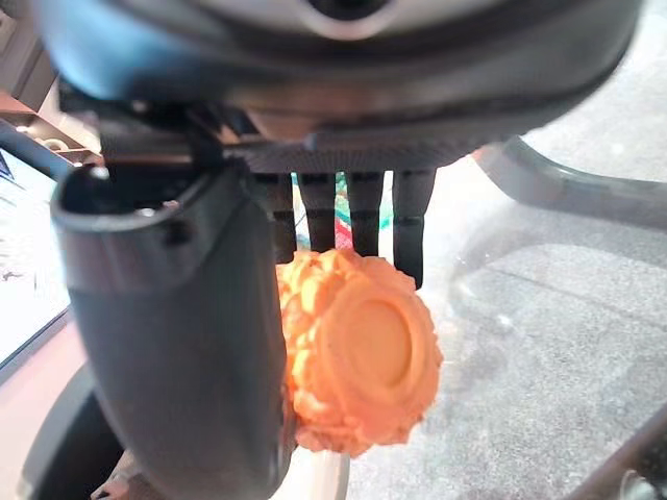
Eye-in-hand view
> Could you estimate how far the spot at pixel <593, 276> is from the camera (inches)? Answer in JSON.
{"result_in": 18.4}
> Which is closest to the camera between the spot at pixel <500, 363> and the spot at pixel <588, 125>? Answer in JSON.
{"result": "spot at pixel <500, 363>"}
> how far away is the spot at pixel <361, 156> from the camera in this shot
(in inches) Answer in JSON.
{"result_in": 2.8}
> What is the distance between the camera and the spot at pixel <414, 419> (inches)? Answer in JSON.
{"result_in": 4.7}
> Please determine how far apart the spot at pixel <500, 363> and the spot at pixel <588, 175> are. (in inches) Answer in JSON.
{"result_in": 13.5}
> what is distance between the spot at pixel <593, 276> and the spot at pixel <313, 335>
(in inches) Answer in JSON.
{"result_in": 21.1}
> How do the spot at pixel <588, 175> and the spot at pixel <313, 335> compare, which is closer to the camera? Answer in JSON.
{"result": "spot at pixel <313, 335>"}
